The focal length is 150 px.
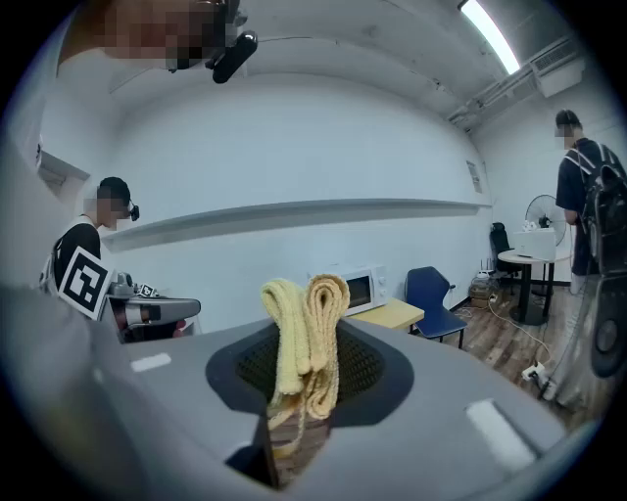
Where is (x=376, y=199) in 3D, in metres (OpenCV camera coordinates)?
(0.542, -0.406, 1.171)

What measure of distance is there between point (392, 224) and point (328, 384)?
59.54 inches

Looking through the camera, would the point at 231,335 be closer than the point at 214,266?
Yes

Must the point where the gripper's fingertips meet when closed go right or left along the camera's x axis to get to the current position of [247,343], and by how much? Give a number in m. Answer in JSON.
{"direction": "left", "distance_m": 0.025}

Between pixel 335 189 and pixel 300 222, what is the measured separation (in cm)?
38.0

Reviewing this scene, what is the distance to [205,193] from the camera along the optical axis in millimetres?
892

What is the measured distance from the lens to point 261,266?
3.645 feet

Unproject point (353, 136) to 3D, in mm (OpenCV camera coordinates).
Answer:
(365, -1002, 1137)

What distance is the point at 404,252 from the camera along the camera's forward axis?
1.360m

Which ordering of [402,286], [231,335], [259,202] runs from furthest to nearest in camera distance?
1. [402,286]
2. [259,202]
3. [231,335]

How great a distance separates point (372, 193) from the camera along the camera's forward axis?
3.749 feet

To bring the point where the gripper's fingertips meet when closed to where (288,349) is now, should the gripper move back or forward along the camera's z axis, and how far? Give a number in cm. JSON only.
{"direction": "back", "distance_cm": 3.1}

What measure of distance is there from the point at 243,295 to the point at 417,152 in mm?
2278

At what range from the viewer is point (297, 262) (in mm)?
1162

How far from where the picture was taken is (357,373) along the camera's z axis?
0.067 m

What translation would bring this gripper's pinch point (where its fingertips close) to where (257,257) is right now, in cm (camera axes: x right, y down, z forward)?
(-42.7, 3.4, 100.2)

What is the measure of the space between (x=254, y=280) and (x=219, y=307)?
381 mm

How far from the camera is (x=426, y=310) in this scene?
42.44 inches

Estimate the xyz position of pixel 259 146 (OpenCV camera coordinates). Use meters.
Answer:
(-0.413, -0.773, 0.972)

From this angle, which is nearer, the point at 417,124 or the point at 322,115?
the point at 322,115

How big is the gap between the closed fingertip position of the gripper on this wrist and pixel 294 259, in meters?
1.064

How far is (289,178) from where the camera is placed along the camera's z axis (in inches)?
39.93

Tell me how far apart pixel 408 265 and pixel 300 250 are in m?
1.109

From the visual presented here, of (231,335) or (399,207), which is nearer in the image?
(231,335)

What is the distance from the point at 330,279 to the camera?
97 mm

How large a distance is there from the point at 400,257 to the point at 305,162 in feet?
4.045

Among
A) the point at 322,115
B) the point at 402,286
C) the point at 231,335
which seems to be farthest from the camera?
the point at 402,286
